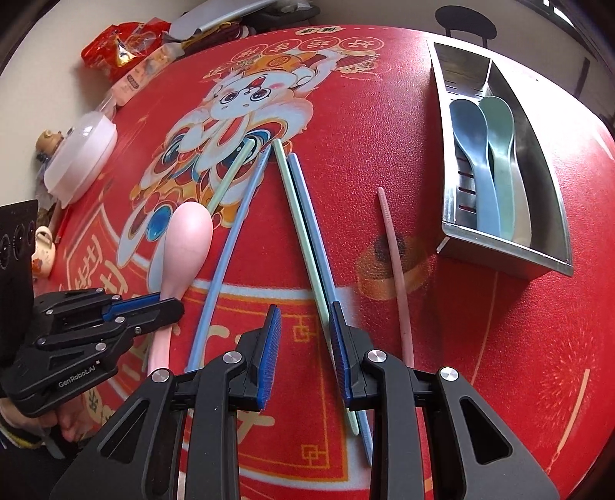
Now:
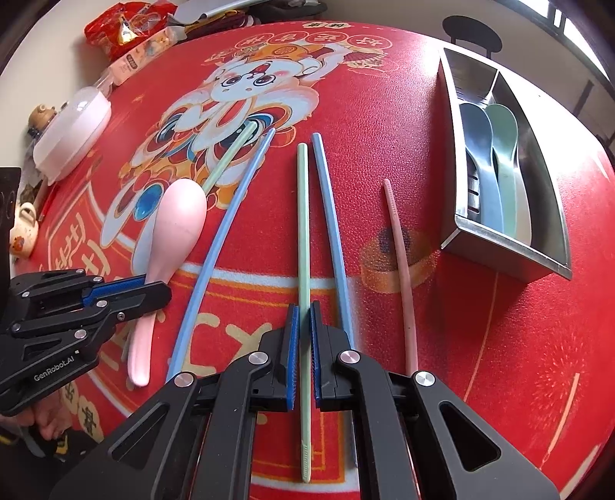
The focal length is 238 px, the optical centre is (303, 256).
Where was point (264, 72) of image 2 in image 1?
[260, 86]
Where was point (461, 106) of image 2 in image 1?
[455, 102]
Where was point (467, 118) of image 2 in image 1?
[461, 115]
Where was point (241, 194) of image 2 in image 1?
[243, 212]
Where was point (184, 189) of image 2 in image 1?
[188, 212]
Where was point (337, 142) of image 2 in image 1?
[331, 153]
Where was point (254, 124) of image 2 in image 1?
[252, 141]
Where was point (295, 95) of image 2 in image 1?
[290, 108]
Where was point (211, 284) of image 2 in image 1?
[220, 299]
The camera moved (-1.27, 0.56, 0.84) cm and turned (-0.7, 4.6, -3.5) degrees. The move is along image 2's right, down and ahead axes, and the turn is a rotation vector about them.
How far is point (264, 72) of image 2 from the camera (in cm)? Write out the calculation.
In image 1: (260, 86)
Lens distortion: too large to triangulate
Depth ≈ 23.5 cm
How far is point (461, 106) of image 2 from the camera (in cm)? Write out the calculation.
In image 1: (455, 102)
Lens distortion: too large to triangulate
Depth ≈ 14.7 cm
